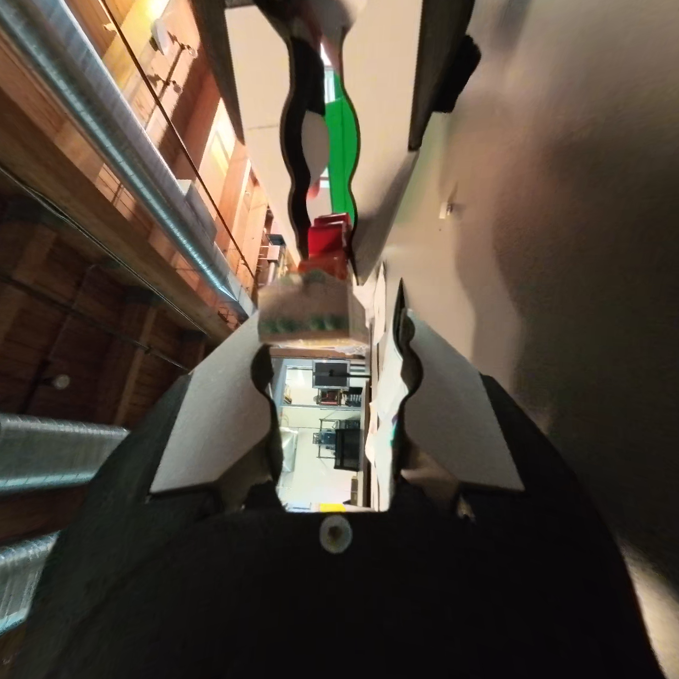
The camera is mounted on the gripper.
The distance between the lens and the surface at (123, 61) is 288.5 cm.
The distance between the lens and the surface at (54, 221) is 221.5 cm.
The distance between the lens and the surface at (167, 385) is 411.6 cm.
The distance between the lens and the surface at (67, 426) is 207.9 cm.
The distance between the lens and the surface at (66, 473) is 206.3 cm.
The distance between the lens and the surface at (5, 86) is 212.8 cm.
